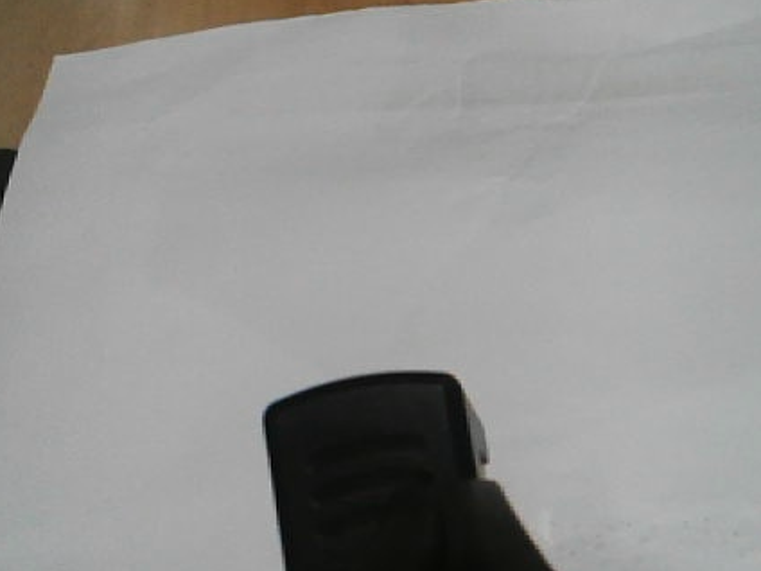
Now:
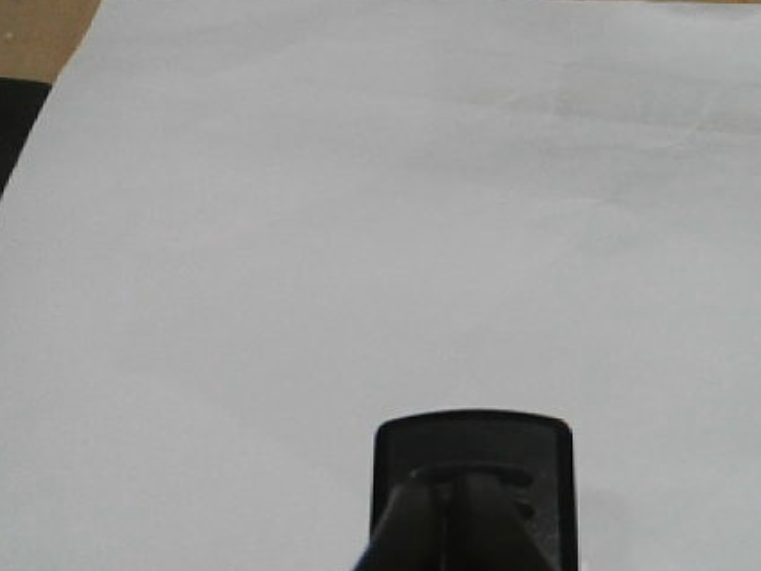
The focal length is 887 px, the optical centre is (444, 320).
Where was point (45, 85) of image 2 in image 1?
[11, 151]
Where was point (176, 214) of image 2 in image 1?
[142, 247]
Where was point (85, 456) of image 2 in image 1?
[91, 469]
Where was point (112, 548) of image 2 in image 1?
[125, 543]
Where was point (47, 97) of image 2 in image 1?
[14, 162]
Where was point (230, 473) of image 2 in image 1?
[217, 464]
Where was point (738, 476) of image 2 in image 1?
[653, 400]
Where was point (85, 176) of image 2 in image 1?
[57, 226]
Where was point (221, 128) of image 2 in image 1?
[171, 165]
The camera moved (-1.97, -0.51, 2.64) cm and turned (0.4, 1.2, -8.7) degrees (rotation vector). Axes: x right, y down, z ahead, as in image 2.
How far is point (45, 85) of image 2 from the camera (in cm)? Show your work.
In image 1: (11, 151)
Lens distortion: small
Corrected for the turn = (11, 151) rotated by (-0.4, -1.2, 8.7) degrees = (19, 90)
Shift in x = 19 − 45 = -26 px
Pixels from centre = 19 − 444 = -425 px
Depth = (focal length × move right − pixels from centre × move ahead) ÷ shift = (887 × (-1.97) − (-425) × 2.64) ÷ (-26) = (-1747.39 − (-1122)) ÷ (-26) = -625.39 ÷ (-26) = 24.1 cm
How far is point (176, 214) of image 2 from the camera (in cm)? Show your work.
In image 1: (142, 247)
Lens distortion: small
Corrected for the turn = (142, 247) rotated by (-0.4, -1.2, 8.7) degrees = (136, 206)
Shift in x = 136 − 176 = -40 px
Pixels from centre = 136 − 444 = -308 px
Depth = (focal length × move right − pixels from centre × move ahead) ÷ shift = (887 × (-1.97) − (-308) × 2.64) ÷ (-40) = (-1747.39 − (-813.12)) ÷ (-40) = -934.27 ÷ (-40) = 23.4 cm
